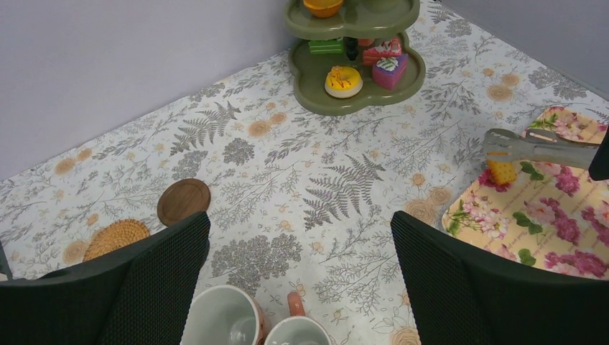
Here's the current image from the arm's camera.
(1) In pixel coordinates, is x of the mug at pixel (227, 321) minus x of the yellow-iced donut positive or negative?
Options: negative | positive
Solution: negative
(2) Which would survive longer if the image were gradually cropped from the left: the mug or the yellow-iced donut?
Options: the yellow-iced donut | the mug
Solution: the yellow-iced donut
(3) In 'the mug is ___ the camera than the yellow-iced donut', which phrase, closer to or farther from, would make the sentence right?
Options: closer to | farther from
Solution: closer to
